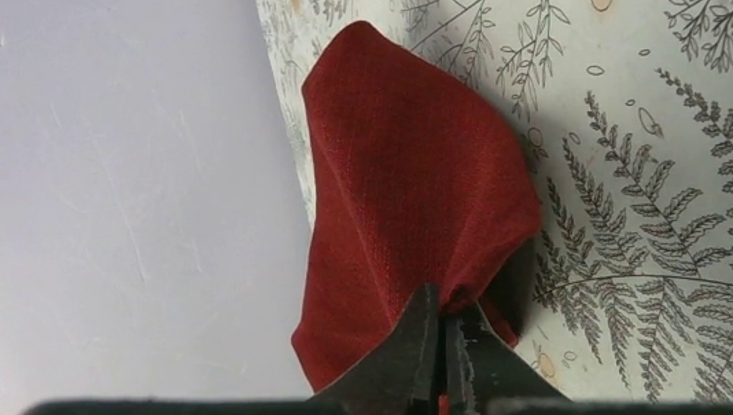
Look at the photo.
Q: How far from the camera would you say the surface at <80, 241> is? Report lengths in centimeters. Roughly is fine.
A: About 77 cm.
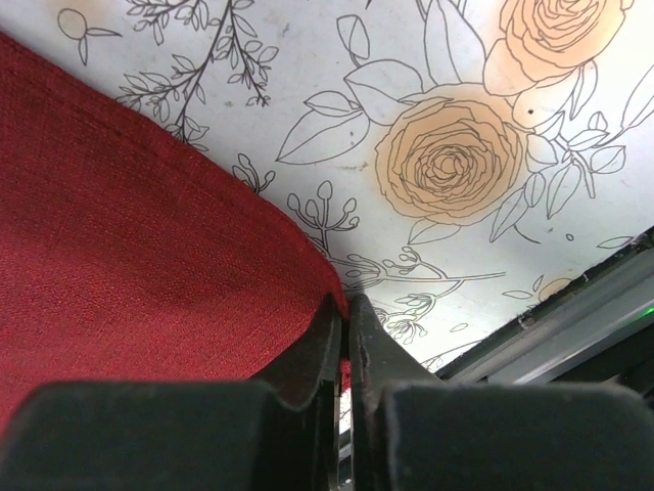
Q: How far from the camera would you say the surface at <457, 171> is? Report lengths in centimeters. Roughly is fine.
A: About 12 cm.
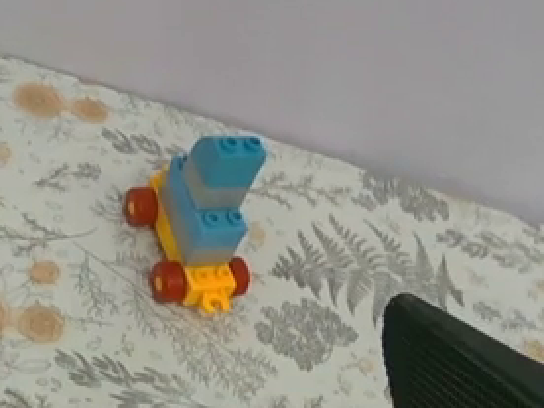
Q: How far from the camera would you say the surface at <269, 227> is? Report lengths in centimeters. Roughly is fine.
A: About 64 cm.
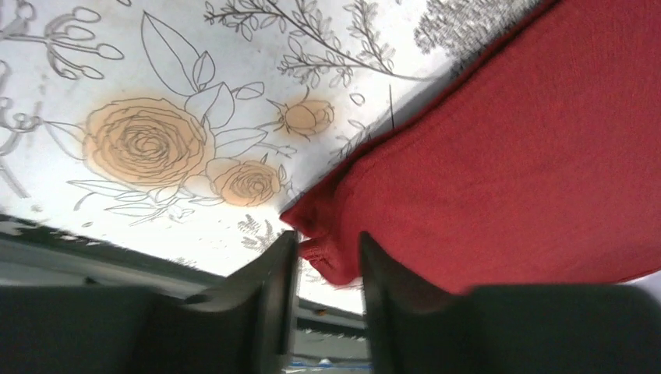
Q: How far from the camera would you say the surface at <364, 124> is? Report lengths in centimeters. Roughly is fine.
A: About 14 cm.
